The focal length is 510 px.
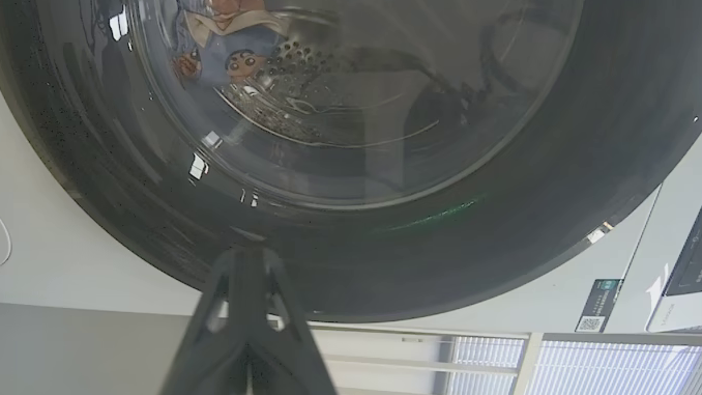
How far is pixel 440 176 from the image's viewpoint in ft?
1.250

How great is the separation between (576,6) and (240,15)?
0.241 meters

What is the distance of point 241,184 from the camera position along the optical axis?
15.41 inches

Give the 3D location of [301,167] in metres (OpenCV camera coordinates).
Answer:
(-0.041, -0.025, 0.418)

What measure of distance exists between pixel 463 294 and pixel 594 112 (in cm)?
15.5

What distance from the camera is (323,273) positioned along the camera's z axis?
398 mm

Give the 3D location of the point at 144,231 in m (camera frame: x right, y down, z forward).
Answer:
(-0.156, 0.027, 0.367)

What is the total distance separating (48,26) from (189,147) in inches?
5.26

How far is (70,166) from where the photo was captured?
1.101 feet

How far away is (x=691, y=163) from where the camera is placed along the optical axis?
1.283ft

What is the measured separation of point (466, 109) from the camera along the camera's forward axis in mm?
373

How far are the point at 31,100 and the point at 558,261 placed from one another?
1.257ft

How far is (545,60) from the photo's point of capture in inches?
13.12

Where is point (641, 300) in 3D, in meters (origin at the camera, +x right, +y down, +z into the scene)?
(0.238, 0.085, 0.467)

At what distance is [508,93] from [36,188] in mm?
386

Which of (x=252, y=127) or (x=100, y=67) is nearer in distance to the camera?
(x=100, y=67)

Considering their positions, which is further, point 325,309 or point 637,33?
point 325,309

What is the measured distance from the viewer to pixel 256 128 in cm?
42.1

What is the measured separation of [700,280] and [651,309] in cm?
4.3

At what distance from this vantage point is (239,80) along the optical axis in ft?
1.381
